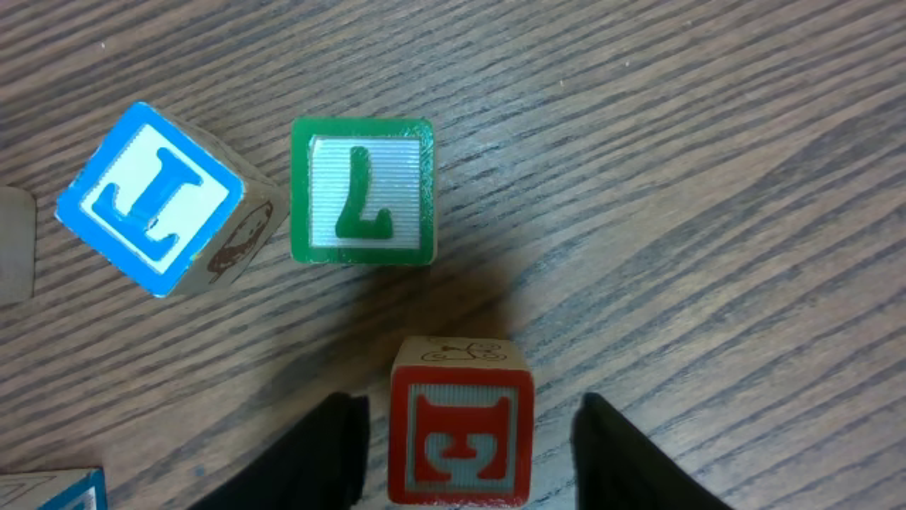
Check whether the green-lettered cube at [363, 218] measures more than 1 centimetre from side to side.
yes
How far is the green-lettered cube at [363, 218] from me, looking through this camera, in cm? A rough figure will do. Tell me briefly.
9 centimetres, roughly.
